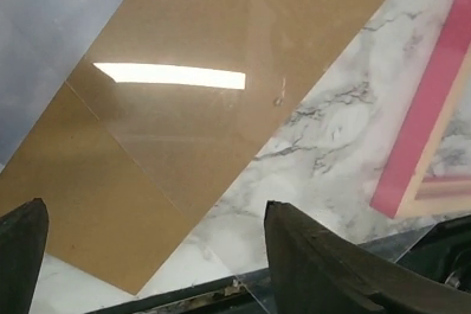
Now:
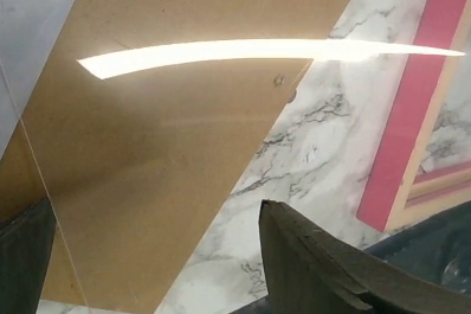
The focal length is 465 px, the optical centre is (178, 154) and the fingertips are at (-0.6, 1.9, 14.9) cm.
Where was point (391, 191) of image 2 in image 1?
[403, 181]
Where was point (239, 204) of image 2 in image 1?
[272, 165]
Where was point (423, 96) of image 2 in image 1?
[437, 102]
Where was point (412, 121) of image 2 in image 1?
[425, 124]
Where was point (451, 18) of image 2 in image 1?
[466, 33]
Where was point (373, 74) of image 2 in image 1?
[396, 69]
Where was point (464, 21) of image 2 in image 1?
out of view
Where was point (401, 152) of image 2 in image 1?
[414, 151]
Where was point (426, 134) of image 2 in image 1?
[436, 139]
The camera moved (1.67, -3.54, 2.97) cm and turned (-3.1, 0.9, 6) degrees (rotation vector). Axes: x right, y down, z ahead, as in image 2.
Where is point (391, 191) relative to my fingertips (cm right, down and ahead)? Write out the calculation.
Same point in image 1: (403, 181)
Lens distortion: small
Without the rotation = (403, 181) rotated by (3.1, -0.9, -6) degrees = (394, 133)
Shift in y = 133 − 191 = -58 px
Pixels from centre = 133 − 154 = -21 px
Depth = (focal length × move down − pixels from centre × move ahead) / shift = (465 × (-3.54) − (-21) × 2.97) / (-58) = (-1646.1 − (-62.37)) / (-58) = -1583.73 / (-58) = 27.3 cm
Right of the camera = (x − centre x) × depth / focal length = (391 − 178) × 27.3 / 465 = 12.5 cm
Down from the camera = (y − centre y) × depth / focal length = (191 − 154) × 27.3 / 465 = 2.2 cm
From the fingertips = (right, down, depth) − fingertips = (12.5, 2.2, 27.3) − (-0.6, 1.9, 14.9) = (13.1, 0.3, 12.4) cm
Would closing now pinch that exact spot? no
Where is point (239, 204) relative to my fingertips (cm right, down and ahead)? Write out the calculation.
Same point in image 1: (272, 165)
Lens distortion: small
Without the rotation = (272, 165) rotated by (3.1, -0.9, -6) degrees = (264, 130)
Shift in y = 130 − 204 = -74 px
Pixels from centre = 130 − 154 = -24 px
Depth = (focal length × move down − pixels from centre × move ahead) / shift = (465 × (-3.54) − (-24) × 2.97) / (-74) = (-1646.1 − (-71.28)) / (-74) = -1574.82 / (-74) = 21.3 cm
Right of the camera = (x − centre x) × depth / focal length = (239 − 178) × 21.3 / 465 = 2.8 cm
Down from the camera = (y − centre y) × depth / focal length = (204 − 154) × 21.3 / 465 = 2.3 cm
From the fingertips = (right, down, depth) − fingertips = (2.8, 2.3, 21.3) − (-0.6, 1.9, 14.9) = (3.4, 0.4, 6.4) cm
Would closing now pinch that exact spot? no
